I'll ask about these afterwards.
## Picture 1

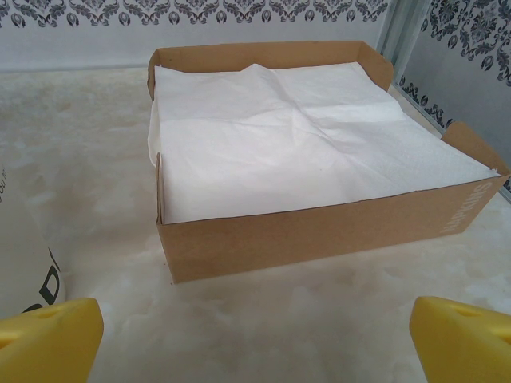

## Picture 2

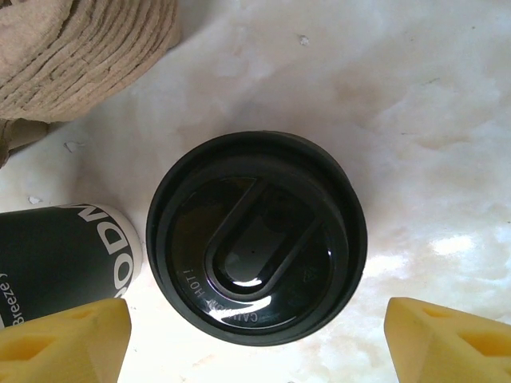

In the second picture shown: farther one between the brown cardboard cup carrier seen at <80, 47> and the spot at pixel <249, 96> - the spot at pixel <249, 96>
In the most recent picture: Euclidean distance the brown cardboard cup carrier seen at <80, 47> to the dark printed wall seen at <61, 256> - 3.5 in
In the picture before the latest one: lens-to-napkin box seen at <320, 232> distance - 7.0 in
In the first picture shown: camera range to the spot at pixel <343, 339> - 6.6 in
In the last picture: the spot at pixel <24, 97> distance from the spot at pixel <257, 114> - 3.9 in
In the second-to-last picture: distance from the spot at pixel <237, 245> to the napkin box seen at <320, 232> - 1.9 in
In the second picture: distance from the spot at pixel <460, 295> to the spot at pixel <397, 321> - 3.5 in
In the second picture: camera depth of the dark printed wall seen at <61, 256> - 5.4 in
